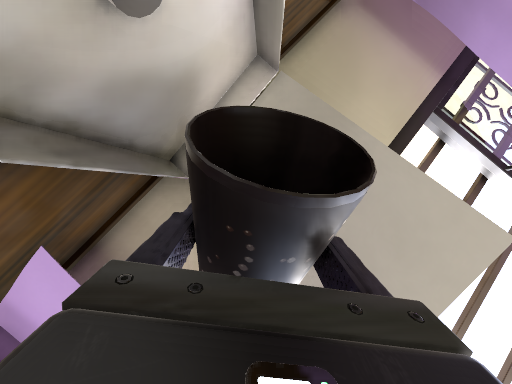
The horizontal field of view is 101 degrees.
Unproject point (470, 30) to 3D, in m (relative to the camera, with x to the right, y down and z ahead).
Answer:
(0.301, -0.227, 0.295)

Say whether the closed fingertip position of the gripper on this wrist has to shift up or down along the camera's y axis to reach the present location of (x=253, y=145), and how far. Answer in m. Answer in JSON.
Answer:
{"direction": "up", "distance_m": 0.060}

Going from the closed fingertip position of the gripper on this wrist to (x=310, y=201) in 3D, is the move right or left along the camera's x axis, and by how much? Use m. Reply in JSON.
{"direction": "right", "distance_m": 0.020}

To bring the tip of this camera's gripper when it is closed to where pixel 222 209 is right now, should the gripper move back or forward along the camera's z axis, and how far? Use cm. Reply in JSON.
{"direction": "back", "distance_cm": 9.8}

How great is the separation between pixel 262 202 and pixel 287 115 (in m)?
0.094

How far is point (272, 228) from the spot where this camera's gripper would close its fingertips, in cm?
10.2

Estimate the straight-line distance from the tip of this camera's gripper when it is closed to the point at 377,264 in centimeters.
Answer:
16.4

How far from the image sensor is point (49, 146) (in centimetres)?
12.0

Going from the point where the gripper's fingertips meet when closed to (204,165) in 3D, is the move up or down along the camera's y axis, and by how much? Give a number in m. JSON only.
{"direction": "up", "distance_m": 0.035}

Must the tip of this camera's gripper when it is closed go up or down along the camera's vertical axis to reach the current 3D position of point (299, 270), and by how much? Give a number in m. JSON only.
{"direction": "down", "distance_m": 0.018}

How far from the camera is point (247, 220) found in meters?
0.083

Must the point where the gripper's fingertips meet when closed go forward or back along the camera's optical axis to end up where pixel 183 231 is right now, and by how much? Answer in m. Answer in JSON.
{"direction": "back", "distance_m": 0.066}

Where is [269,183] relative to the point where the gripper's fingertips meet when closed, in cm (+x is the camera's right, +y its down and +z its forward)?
(1.2, -3.2, -0.6)

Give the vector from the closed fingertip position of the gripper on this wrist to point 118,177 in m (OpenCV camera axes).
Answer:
(-0.154, -0.041, 0.051)

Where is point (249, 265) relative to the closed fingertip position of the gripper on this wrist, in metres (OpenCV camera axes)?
(-0.003, 0.011, -0.081)

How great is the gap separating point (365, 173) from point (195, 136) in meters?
0.090

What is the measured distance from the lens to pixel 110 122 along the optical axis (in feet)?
0.555

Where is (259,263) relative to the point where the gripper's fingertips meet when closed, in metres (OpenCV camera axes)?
(0.002, 0.010, -0.083)

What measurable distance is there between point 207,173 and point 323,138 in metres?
0.093

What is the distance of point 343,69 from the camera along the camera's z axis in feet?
1.200
